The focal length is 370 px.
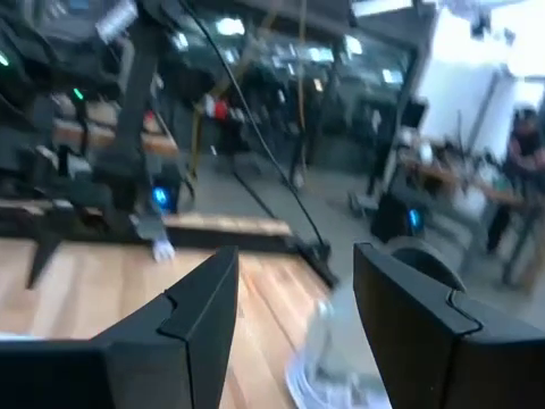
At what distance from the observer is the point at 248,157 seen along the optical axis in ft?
14.892

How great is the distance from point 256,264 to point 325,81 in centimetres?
429.6

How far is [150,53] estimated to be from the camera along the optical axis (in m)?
0.591

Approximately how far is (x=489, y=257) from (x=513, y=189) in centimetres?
64.2

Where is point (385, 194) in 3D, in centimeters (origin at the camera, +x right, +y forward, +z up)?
(109.2, 359.4, 9.5)

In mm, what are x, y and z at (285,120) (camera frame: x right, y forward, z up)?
(162, 4610, 1040)

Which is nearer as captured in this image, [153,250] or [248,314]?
[248,314]

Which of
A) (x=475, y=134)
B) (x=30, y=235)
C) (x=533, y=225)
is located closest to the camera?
(x=30, y=235)

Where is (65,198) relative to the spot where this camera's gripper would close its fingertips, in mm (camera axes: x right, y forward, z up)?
(-216, 255, 24)

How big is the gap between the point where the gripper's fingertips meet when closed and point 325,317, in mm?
289

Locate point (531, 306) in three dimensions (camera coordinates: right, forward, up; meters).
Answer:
(2.058, 2.938, -0.806)

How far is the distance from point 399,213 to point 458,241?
2.280 ft

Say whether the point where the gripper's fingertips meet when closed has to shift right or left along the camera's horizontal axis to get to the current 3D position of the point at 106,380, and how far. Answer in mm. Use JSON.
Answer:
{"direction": "left", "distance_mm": 26}

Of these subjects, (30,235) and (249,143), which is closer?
(30,235)

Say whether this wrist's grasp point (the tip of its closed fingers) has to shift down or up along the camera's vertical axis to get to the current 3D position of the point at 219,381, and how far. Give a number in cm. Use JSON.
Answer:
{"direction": "down", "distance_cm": 2.2}

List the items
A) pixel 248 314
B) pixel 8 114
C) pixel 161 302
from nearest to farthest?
1. pixel 161 302
2. pixel 8 114
3. pixel 248 314

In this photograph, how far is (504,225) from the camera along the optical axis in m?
3.231

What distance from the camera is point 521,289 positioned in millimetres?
3159

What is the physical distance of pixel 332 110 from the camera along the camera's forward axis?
15.521 ft

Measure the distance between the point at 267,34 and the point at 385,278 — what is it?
183.31 inches

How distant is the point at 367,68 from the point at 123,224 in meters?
4.628

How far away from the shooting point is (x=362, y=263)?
0.313 feet

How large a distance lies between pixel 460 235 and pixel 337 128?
6.692 ft

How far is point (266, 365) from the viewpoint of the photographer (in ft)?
1.476

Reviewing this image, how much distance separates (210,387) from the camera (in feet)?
0.246

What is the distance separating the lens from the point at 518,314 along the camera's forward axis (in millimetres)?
2753

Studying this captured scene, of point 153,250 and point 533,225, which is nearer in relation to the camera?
point 153,250
